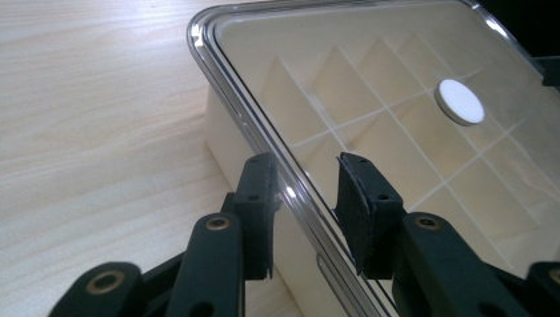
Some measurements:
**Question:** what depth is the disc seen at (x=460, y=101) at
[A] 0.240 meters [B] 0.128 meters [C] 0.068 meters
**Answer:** [A] 0.240 meters

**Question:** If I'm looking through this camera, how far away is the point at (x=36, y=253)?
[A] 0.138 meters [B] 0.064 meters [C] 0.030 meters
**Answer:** [A] 0.138 meters

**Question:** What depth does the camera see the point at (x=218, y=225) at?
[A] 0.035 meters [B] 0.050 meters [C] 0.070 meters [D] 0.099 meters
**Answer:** [C] 0.070 meters

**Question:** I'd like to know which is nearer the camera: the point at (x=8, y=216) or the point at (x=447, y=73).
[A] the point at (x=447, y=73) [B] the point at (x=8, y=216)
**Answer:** [B] the point at (x=8, y=216)

